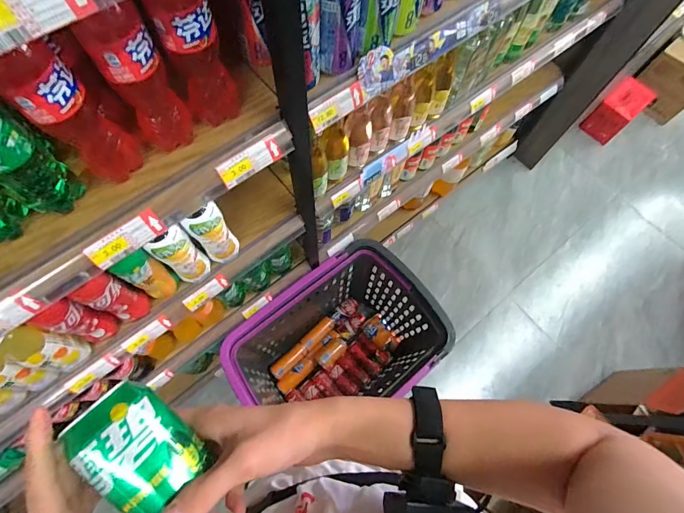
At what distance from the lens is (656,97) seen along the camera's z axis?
1933 mm

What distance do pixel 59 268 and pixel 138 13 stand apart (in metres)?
0.307

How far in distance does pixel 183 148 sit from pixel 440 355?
848mm

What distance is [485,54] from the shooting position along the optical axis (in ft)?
2.757

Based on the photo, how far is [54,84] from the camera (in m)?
0.341

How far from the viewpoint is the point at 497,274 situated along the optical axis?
166.0 centimetres

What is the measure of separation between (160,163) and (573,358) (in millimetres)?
1698

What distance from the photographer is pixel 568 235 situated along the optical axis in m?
1.760

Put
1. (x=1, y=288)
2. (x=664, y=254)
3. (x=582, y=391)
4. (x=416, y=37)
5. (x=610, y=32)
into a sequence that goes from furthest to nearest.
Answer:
1. (x=664, y=254)
2. (x=582, y=391)
3. (x=610, y=32)
4. (x=416, y=37)
5. (x=1, y=288)

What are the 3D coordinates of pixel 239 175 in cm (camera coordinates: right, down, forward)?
(-14.4, -11.4, 52.2)

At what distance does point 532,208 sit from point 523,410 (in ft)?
5.495

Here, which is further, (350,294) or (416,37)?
(350,294)

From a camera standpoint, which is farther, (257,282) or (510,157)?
(510,157)

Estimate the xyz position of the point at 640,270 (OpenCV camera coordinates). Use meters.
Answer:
(1.384, 0.065, 1.724)

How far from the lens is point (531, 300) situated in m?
1.652

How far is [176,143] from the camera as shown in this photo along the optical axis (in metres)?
0.498

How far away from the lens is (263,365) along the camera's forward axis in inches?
50.68

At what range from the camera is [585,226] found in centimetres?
178.4

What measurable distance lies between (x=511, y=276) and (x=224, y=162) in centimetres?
149.7

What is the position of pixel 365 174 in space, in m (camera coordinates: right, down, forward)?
(0.054, -0.190, 0.861)

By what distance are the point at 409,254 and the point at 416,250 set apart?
0.124 feet

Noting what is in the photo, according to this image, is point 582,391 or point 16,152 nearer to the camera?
point 16,152

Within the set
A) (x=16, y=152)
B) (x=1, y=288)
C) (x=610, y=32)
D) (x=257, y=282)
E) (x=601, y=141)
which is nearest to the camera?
(x=16, y=152)
